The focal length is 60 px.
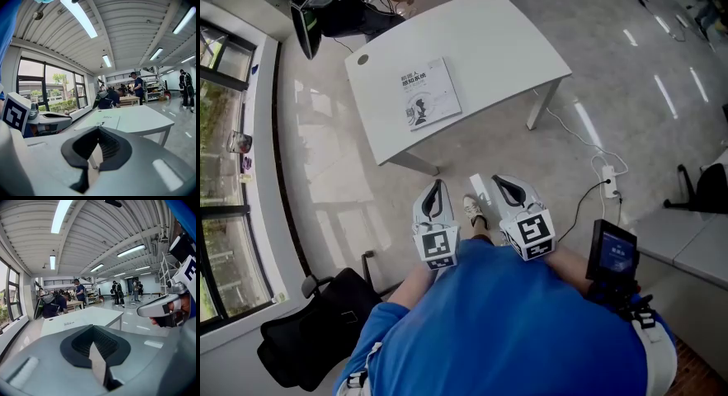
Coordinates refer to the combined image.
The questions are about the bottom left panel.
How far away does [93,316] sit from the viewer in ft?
1.999

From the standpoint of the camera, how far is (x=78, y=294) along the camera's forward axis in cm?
213.5

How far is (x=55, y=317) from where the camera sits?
624mm

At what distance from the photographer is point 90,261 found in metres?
3.058

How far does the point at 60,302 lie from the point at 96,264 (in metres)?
3.502

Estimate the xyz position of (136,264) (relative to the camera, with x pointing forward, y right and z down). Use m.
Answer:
(4.003, 3.219, -2.717)

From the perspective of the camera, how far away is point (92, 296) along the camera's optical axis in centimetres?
522.2

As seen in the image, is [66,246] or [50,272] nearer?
[66,246]

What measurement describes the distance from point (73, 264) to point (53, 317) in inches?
136.38

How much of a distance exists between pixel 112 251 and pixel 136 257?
199.3cm

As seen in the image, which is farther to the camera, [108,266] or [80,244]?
[108,266]

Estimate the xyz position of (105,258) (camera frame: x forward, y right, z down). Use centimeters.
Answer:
(295.5, 49.2, -228.9)

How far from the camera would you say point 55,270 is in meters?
3.099

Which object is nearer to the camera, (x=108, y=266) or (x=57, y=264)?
(x=57, y=264)

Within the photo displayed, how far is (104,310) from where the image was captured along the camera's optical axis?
2.558 ft

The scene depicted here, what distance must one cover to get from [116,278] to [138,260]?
274.3 centimetres

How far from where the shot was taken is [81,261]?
2884 mm
